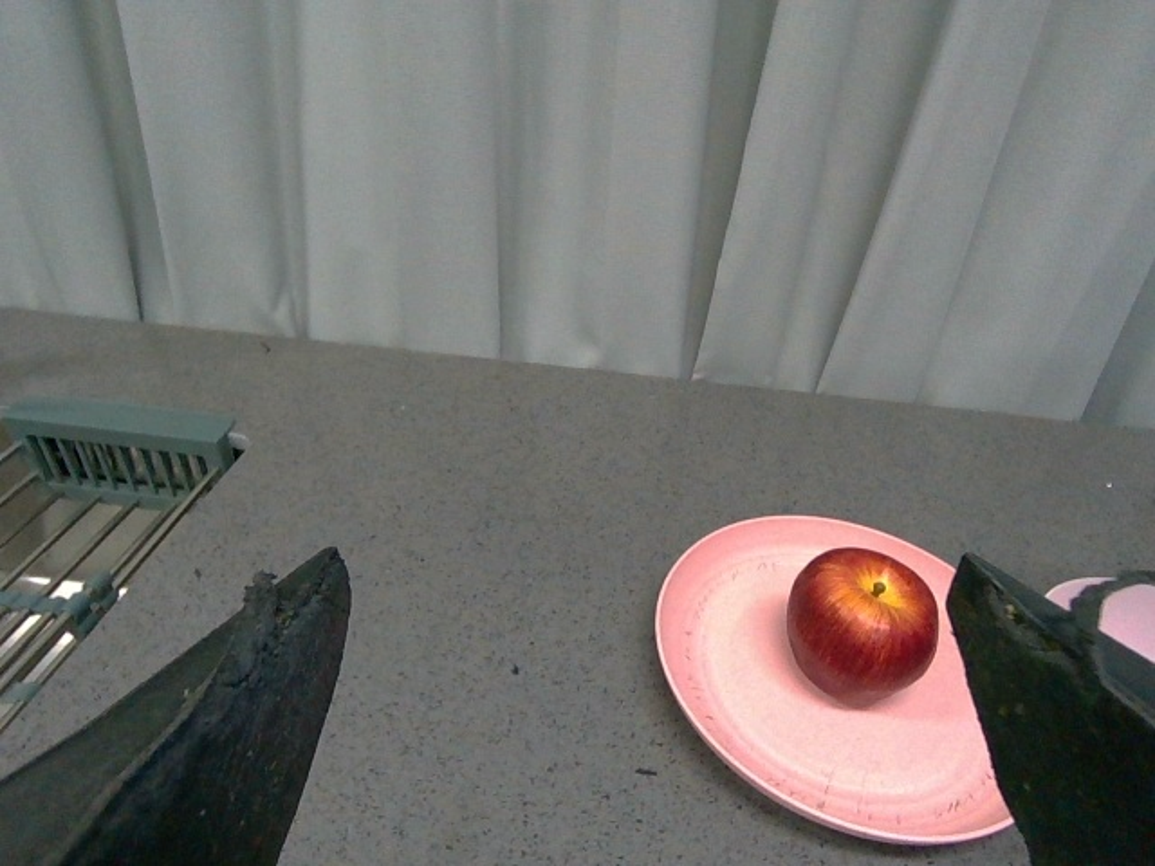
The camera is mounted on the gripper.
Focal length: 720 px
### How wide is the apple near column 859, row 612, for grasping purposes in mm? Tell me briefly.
The apple near column 859, row 612 is approximately 78 mm in width.

